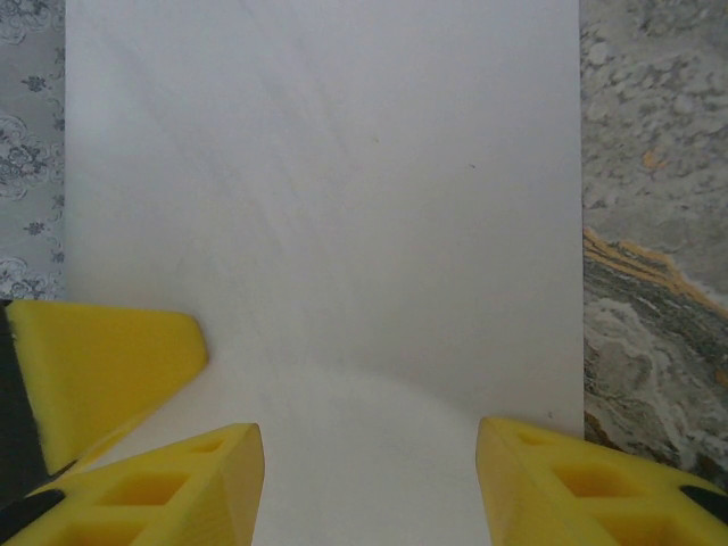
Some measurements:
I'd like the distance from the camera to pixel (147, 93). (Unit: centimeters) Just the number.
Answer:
18.6
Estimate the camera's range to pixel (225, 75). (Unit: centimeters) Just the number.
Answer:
15.0
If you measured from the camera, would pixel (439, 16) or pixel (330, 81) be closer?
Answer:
pixel (439, 16)
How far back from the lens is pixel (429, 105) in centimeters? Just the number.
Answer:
9.9
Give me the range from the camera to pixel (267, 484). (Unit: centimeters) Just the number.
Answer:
15.0
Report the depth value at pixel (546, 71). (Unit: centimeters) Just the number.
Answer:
8.2
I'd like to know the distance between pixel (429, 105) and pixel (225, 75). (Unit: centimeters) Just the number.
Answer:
8.5
